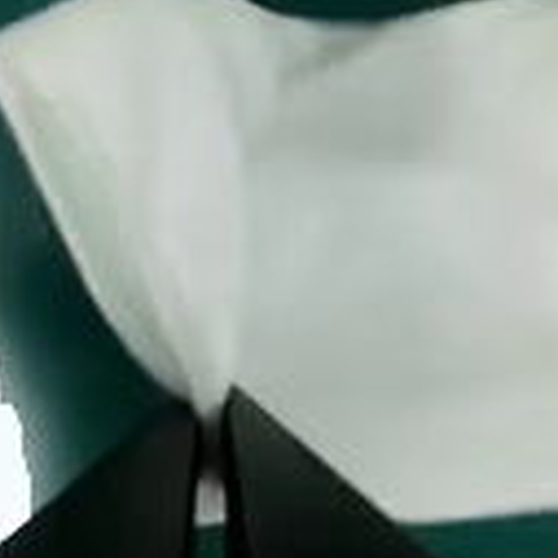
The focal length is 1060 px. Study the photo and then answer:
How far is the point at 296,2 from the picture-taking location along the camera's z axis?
28.4cm

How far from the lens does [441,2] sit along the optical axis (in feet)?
0.96

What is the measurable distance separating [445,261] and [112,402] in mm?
97

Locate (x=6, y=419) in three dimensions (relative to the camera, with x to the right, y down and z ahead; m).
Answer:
(-0.073, 0.038, 0.282)

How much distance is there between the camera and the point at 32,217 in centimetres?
27.8

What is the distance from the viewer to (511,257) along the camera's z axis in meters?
0.28

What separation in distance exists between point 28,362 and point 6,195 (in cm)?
4.5

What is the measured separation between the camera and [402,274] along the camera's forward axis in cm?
27.9

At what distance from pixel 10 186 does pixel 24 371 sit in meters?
0.05

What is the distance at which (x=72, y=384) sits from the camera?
0.933 feet

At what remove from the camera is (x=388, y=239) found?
0.28 meters

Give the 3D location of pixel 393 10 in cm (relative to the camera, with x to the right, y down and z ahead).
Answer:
(3.1, -7.4, 28.9)

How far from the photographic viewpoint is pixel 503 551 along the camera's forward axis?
31.0 centimetres

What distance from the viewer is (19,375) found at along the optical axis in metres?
0.28

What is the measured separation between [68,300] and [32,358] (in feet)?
0.06

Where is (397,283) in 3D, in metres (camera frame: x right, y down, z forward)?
(0.031, 0.001, 0.279)
